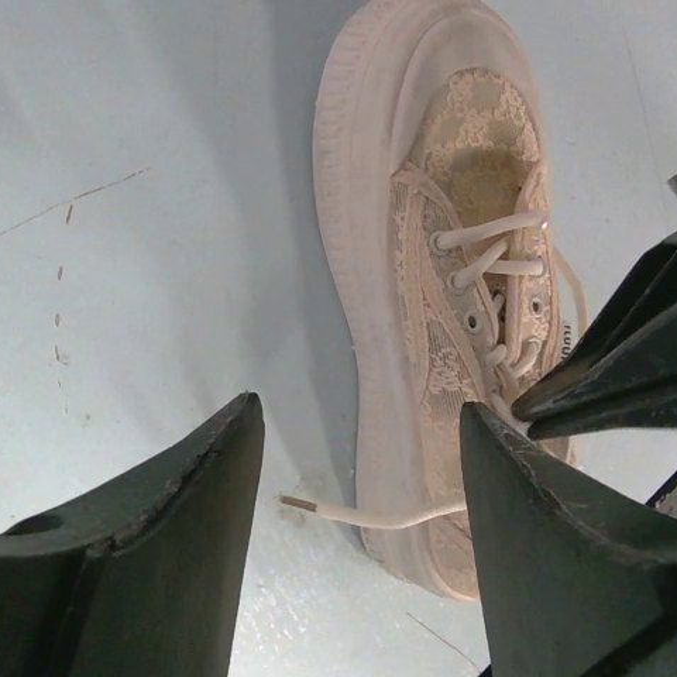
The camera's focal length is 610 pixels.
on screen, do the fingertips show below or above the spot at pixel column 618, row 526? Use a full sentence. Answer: In the 2D image, the fingertips are above the spot at pixel column 618, row 526.
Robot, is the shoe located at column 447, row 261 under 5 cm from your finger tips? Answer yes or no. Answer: No
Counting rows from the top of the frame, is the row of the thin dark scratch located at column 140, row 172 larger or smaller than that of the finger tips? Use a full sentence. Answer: The row number is smaller for the thin dark scratch located at column 140, row 172.
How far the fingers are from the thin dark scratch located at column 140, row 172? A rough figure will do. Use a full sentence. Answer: Measured from the fingertips, the thin dark scratch located at column 140, row 172 is 12 cm away.
